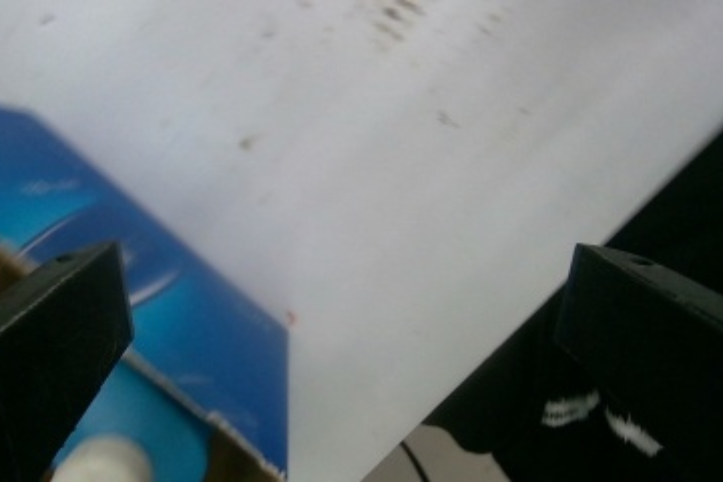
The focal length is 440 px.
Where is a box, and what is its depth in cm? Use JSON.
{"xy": [205, 332], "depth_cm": 23.2}
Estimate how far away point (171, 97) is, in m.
0.30
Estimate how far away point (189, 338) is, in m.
0.21
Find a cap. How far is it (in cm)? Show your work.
Pixel: (103, 462)
Endpoints: (67, 457), (147, 457)
Span in the image = 147 − 67 = 80 px
Actual span ≈ 2.7 cm
Depth = focal length × actual span ÷ span in the image = 440 × 2.7 ÷ 80 = 14.8 cm
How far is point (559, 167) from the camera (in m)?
0.32
